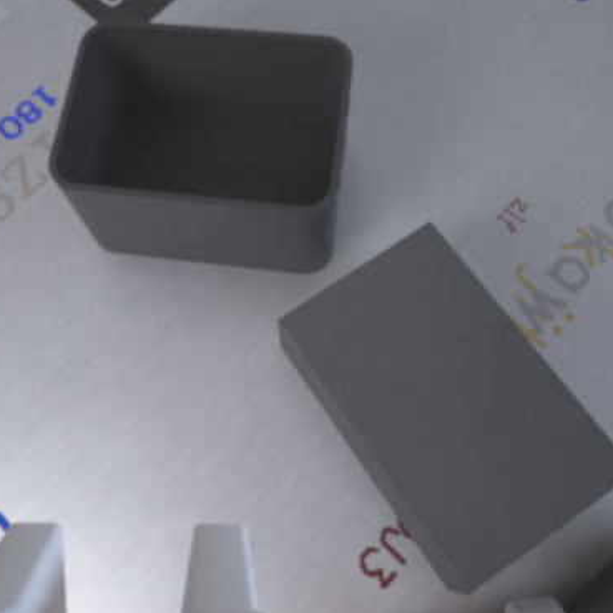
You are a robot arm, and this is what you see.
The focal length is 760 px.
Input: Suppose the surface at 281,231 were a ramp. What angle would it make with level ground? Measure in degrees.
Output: Roughly 90°.
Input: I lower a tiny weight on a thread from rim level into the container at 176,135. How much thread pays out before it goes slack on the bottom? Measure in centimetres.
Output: Roughly 6 cm.
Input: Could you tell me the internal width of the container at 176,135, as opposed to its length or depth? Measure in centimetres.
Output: Roughly 7 cm.
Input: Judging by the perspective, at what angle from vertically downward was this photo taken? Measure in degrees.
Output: Roughly 17°.
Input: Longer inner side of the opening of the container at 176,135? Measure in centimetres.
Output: Roughly 10 cm.
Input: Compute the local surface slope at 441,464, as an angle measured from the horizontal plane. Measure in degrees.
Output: Roughly 0°.
